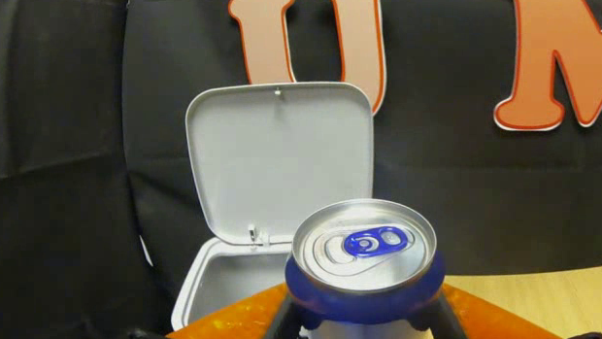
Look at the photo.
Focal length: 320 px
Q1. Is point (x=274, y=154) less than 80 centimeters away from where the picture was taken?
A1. Yes

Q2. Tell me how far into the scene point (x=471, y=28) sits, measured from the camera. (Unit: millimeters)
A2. 382 millimeters

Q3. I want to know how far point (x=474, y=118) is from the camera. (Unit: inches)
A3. 17.3 inches

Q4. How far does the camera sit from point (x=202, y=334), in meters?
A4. 0.095 meters

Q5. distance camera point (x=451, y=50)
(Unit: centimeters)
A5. 41.0 centimeters

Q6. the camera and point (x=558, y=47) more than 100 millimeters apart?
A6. Yes

